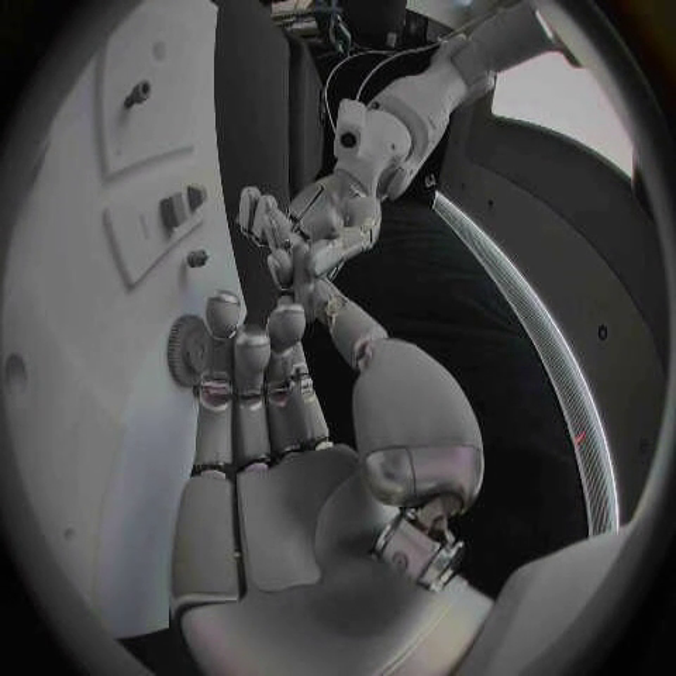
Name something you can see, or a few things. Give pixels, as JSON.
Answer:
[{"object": "board", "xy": [71, 254]}]

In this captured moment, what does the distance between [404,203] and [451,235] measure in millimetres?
764

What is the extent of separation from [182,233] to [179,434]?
0.17 metres

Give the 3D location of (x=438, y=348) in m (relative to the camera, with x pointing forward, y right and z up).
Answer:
(0.939, 0.567, -0.053)

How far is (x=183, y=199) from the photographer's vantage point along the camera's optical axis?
130mm

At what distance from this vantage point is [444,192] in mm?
1930

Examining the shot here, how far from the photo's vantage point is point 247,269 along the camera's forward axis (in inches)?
12.87

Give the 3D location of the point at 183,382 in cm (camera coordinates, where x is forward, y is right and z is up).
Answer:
(15.6, -15.5, -3.8)

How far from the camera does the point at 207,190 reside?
0.559 feet

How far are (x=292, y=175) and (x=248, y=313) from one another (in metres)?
0.69

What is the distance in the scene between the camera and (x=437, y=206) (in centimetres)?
212.5

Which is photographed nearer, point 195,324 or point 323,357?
point 195,324

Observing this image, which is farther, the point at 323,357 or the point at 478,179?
the point at 478,179

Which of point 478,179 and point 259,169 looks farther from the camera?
point 478,179

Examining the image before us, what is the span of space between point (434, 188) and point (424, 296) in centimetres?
178.1

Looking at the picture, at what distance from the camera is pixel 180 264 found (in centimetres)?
15.0

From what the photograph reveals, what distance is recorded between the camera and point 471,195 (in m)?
1.53

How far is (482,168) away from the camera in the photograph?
1.29 metres
